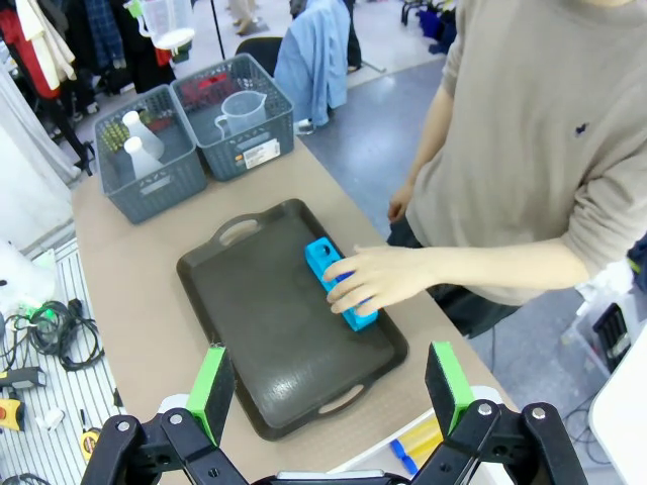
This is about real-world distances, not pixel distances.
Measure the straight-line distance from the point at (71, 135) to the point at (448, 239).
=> 2.26 m
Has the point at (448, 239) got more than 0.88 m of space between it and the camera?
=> No
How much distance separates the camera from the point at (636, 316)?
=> 1.24 m
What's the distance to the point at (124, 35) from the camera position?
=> 1.35 m
